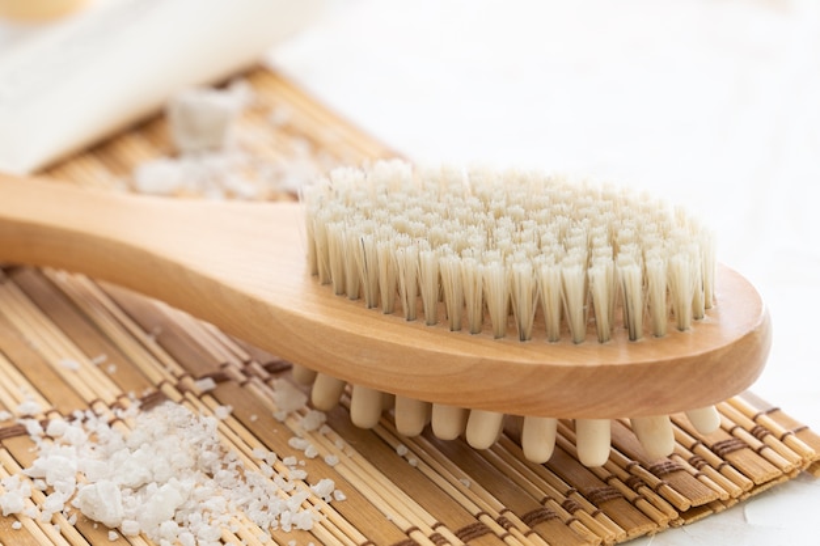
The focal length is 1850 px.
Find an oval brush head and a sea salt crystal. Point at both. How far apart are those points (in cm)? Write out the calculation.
Oval brush head: at (516, 283), depth ≈ 41.8 cm
Sea salt crystal: at (202, 118), depth ≈ 56.9 cm
Difference in the image plane ≈ 10.1 cm
Depth difference = 56.9 - 41.8 = 15.1 cm
Straight-line distance = √(difference in the image plane² + depth difference²) = √(10.1² + 15.1²) = 18.2 cm
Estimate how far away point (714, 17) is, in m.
0.636
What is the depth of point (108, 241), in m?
0.482
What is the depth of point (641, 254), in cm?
42.0
